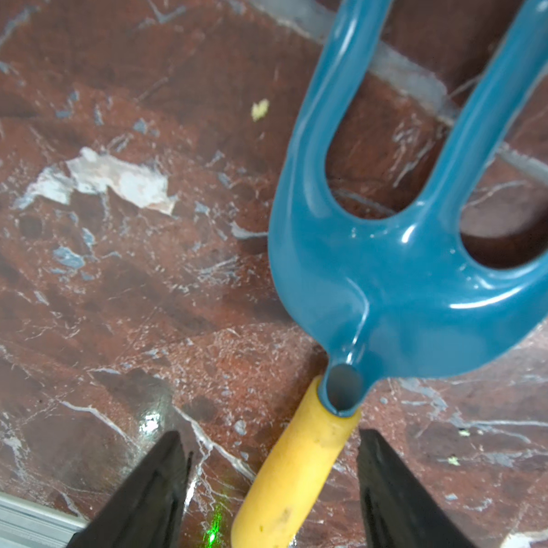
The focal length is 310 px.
Input: Which vertical adjustment, up or down in the camera picture, aims the jaws straight at the yellow handle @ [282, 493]?
Output: down
Input: The yellow handle — depth? Answer in centimetres. Roughly is fine. Just the number.
Output: 11
